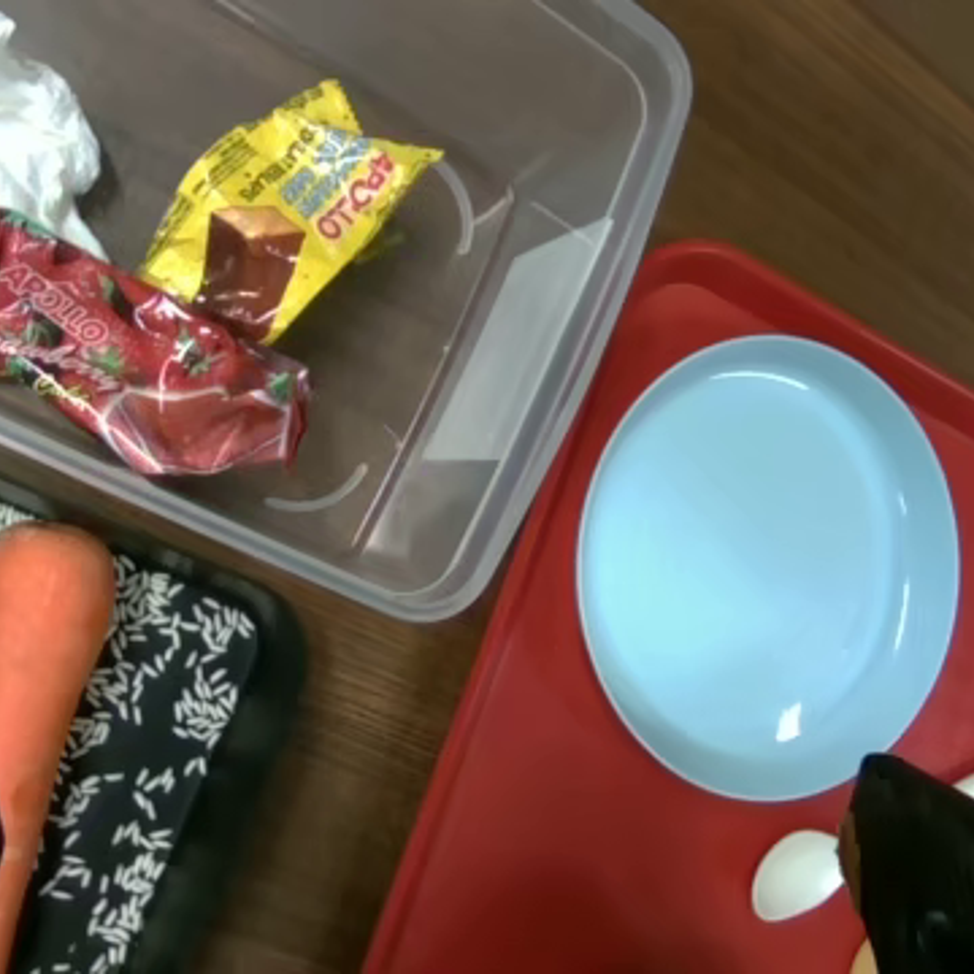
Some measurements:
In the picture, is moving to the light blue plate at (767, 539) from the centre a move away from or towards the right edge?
towards
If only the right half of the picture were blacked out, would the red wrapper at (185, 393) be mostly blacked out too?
no
